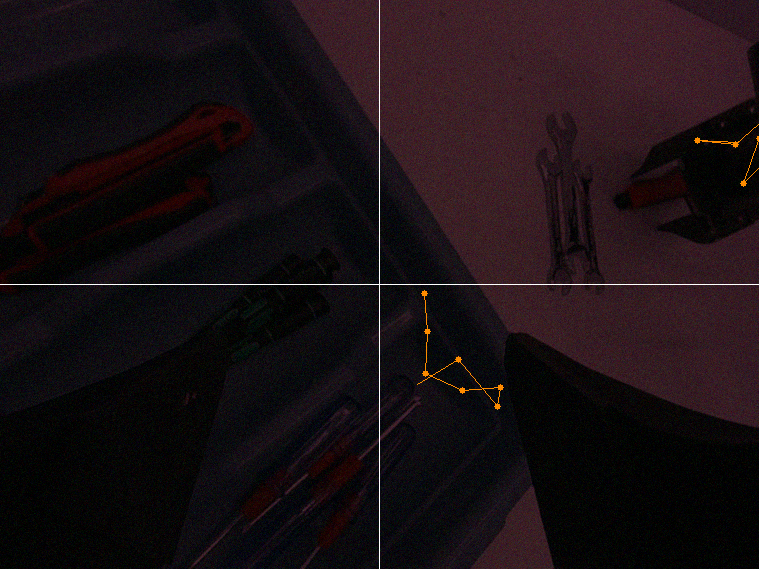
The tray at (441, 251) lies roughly 0.174 m from the fingertips.
